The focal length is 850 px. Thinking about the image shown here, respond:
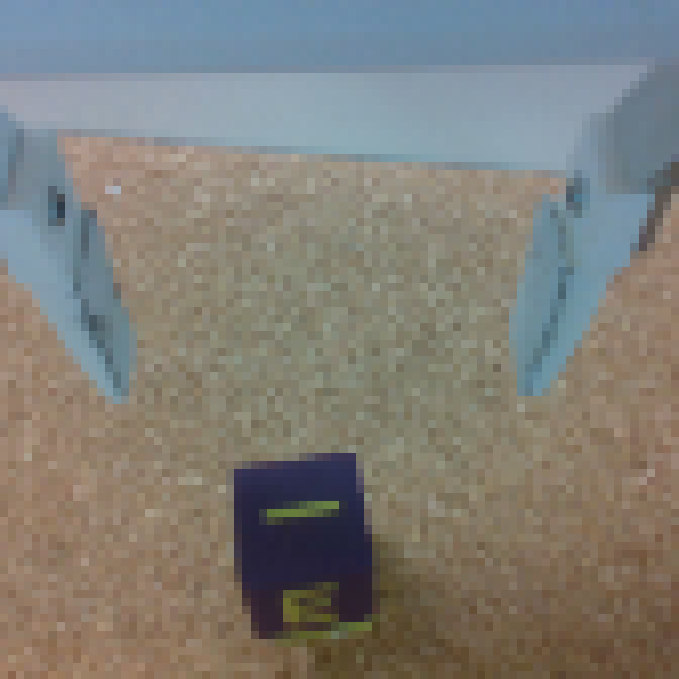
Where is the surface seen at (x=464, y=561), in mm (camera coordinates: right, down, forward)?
(39, 75, 288)

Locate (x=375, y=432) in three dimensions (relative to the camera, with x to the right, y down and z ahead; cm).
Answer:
(1.1, 3.5, 32.0)

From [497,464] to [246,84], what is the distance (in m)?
0.218

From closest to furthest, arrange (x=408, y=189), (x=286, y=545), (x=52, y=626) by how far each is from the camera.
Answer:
(x=286, y=545)
(x=52, y=626)
(x=408, y=189)

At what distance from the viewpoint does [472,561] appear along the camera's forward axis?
287 mm

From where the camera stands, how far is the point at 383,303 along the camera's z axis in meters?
0.360

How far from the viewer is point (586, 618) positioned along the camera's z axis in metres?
0.275

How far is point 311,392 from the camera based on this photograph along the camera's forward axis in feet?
1.090

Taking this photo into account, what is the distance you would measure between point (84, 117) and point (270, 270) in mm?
139

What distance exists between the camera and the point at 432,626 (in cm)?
27.4

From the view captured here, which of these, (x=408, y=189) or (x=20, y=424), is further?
(x=408, y=189)

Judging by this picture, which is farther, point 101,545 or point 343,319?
point 343,319

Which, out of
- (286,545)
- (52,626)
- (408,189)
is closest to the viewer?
(286,545)

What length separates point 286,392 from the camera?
0.332 metres

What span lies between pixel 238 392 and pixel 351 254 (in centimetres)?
8.6

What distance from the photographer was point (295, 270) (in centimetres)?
37.2

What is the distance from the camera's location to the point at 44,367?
1.122ft

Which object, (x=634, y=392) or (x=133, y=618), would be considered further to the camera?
(x=634, y=392)

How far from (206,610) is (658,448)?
0.170m

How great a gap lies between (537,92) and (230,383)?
201 millimetres

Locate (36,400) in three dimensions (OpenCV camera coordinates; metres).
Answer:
(-0.121, 0.023, 0.332)

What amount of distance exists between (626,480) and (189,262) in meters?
0.202

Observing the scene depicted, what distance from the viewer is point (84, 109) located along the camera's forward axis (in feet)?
1.401
